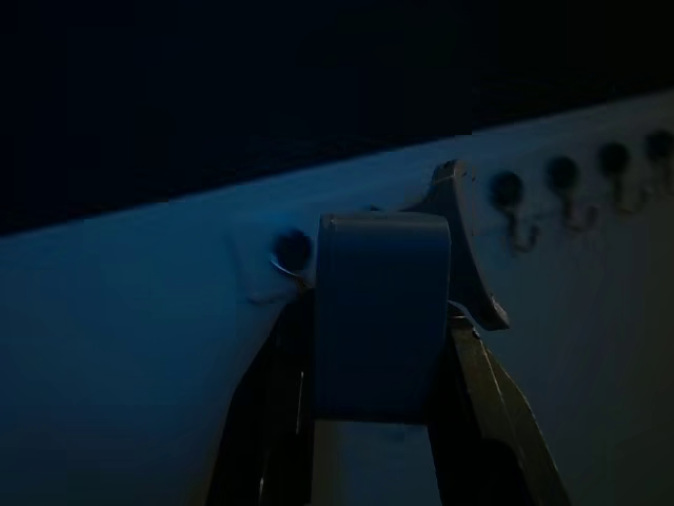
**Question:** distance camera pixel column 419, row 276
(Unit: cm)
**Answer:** 8.0cm

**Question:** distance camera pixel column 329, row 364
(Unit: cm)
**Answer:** 8.2cm

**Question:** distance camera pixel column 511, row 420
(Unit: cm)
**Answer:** 6.7cm

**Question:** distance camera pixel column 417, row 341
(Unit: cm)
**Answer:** 8.1cm

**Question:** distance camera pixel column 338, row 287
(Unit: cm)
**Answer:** 8.1cm

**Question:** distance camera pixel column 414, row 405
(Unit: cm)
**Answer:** 8.2cm

